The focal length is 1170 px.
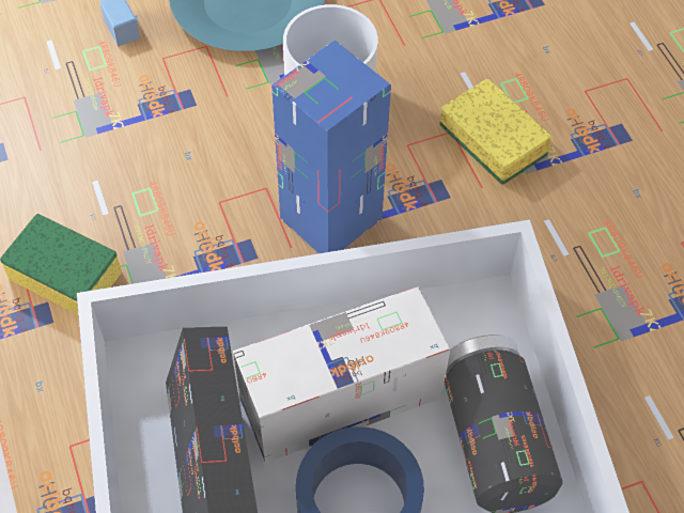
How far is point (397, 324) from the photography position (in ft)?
3.126

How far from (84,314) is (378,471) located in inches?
11.09

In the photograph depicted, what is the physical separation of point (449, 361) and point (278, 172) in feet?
0.763

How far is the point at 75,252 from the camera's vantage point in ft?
3.472

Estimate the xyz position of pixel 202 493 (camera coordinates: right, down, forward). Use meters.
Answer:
(-0.105, 0.179, 0.878)

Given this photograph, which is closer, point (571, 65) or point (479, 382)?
point (479, 382)

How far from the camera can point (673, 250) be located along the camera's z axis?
1.108 meters

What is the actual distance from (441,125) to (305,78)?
258mm

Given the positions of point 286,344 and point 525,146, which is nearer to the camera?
point 286,344

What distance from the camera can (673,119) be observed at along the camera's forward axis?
46.90 inches

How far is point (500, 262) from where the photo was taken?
1067 millimetres

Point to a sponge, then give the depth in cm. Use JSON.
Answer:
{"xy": [495, 130], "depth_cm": 114.4}

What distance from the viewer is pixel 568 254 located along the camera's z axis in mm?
1104

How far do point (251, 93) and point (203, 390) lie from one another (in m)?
0.400

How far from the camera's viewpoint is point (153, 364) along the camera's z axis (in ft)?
3.397

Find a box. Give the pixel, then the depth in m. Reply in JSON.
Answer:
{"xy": [331, 148], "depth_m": 0.952}

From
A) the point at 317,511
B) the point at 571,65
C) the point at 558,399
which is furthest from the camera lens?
the point at 571,65

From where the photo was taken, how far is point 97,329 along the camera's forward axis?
100.8cm

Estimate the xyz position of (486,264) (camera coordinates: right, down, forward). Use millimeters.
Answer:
(132, 7, 1065)

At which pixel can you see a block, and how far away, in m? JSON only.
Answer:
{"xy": [120, 20], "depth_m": 1.216}
